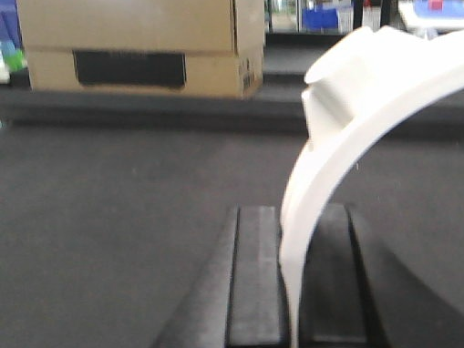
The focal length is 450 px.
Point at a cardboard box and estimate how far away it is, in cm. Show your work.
Position in the image: (187, 39)
Opposite edges: (23, 40), (263, 40)
Apparent size = 263 - 23 = 240 px
Real size ≈ 51.1 cm
Depth = focal length · real size / apparent size = 450 · 51.1 / 240 = 95.8 cm
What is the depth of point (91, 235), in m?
0.65
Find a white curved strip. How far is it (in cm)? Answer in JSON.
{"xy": [363, 89], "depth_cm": 8.5}
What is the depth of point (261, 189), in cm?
75.1
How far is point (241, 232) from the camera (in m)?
0.10
